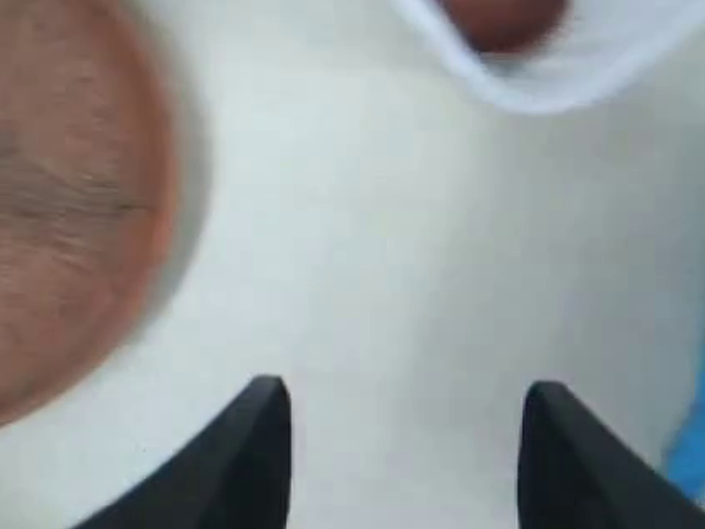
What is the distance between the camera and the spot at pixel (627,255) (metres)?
About 0.231 m from the camera.
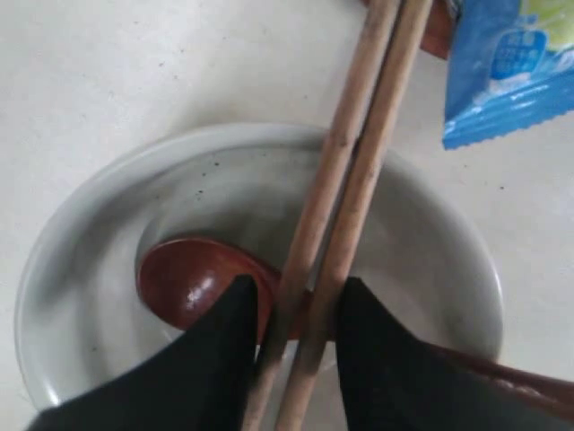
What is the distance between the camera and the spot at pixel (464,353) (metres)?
About 0.128 m from the camera.
